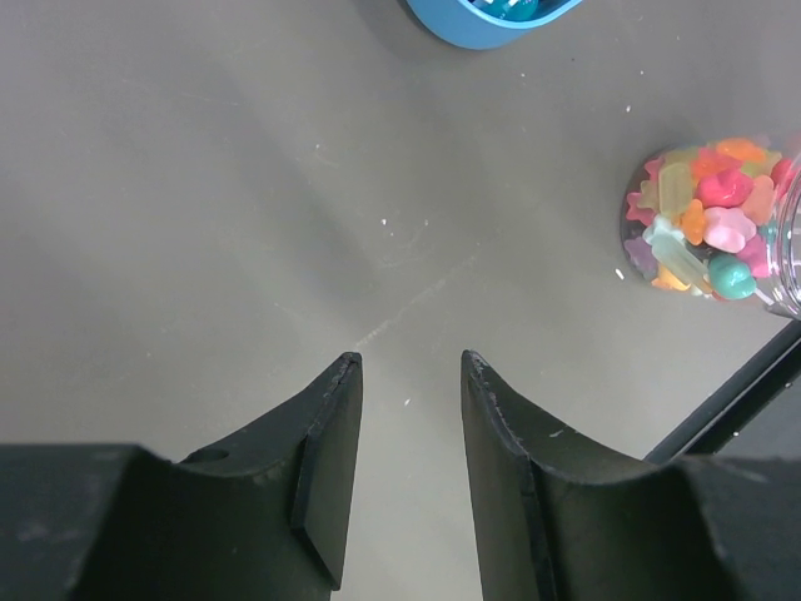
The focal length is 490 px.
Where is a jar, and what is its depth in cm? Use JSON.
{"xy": [710, 231], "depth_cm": 22.5}
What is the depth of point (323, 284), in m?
0.230
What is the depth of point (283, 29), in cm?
20.4
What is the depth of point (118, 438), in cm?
21.4
